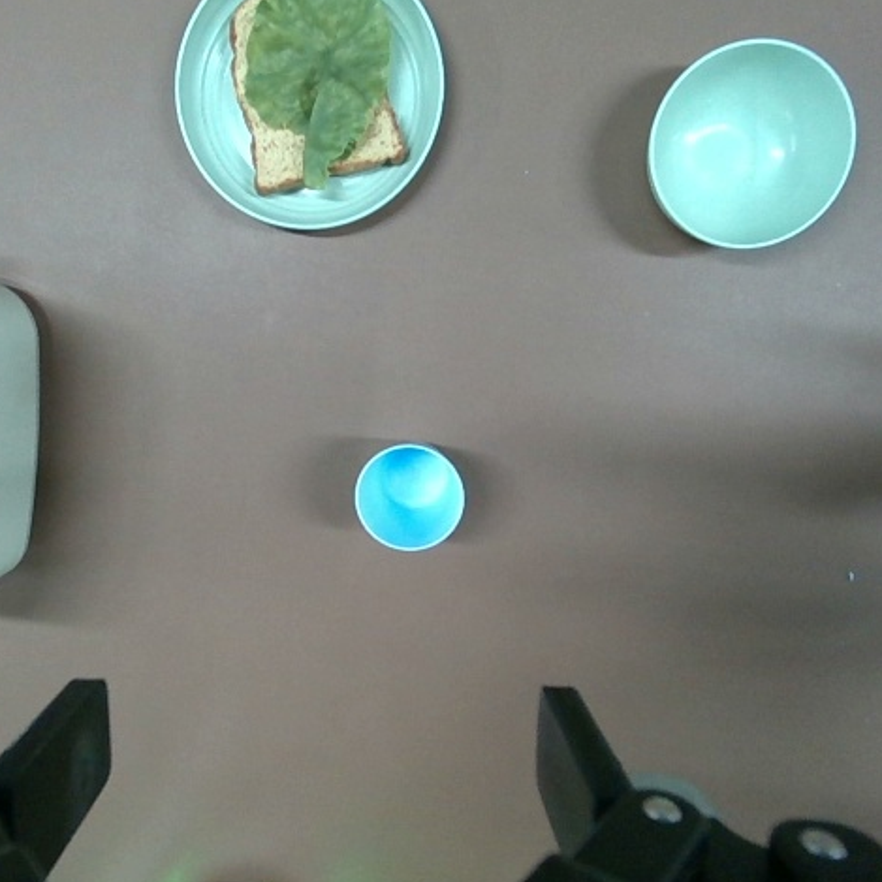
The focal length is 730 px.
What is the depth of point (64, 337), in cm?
60.3
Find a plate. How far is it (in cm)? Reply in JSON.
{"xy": [217, 136], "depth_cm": 55.6}
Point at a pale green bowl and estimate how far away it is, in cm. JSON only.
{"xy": [751, 140], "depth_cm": 52.8}
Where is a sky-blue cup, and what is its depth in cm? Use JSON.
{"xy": [409, 488], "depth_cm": 59.7}
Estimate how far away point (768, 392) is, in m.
0.569
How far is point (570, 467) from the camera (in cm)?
59.1
